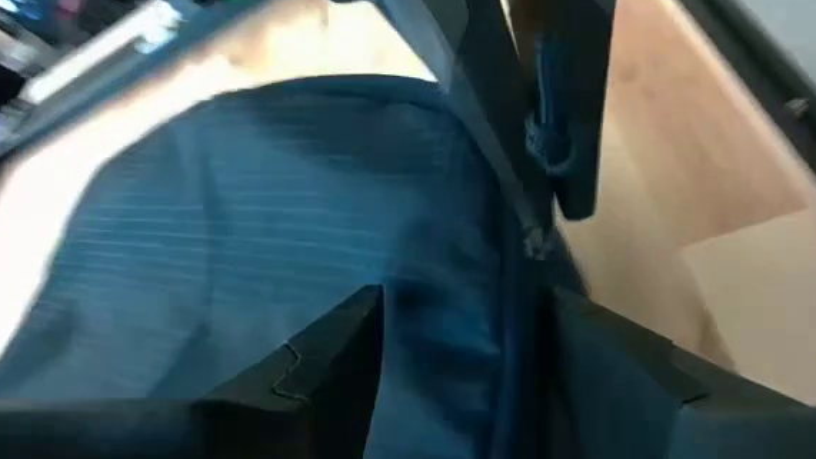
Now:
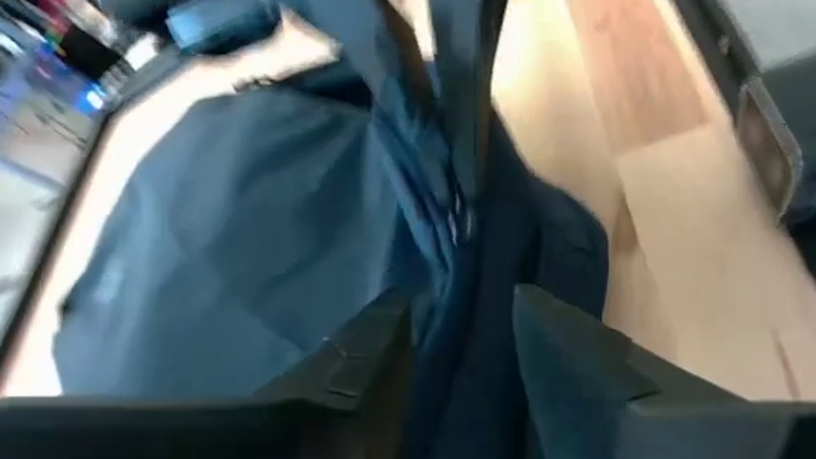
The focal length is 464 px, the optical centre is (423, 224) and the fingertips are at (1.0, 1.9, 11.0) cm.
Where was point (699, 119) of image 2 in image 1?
[789, 203]
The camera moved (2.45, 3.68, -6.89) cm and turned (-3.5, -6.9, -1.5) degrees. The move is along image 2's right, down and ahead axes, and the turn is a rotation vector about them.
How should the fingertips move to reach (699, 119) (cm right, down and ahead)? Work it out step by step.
Same point in image 1: (789, 203)
Lens distortion: small
With the camera's turn undone = (789, 203) rotated by (3.5, 6.9, 1.5) degrees = (893, 182)
Shift in x = 893 - 699 = 194 px
Pixels from centre = 893 - 423 = 470 px
Depth = (focal length * move right - pixels from centre * move ahead) / shift = (464 * 2.45 - 470 * (-6.89)) / 194 = (1136.8 - (-3238.3)) / 194 = 4375.1 / 194 = 22.6 cm
Right of the camera ~ 13.6 cm
Down from the camera ~ -5.2 cm
Offset = (right, down, depth) - fingertips = (13.6, -5.2, 22.6) - (1.0, 1.9, 11.0) = (12.6, -7.1, 11.6) cm
If I closed now, would that point be between the fingertips? no
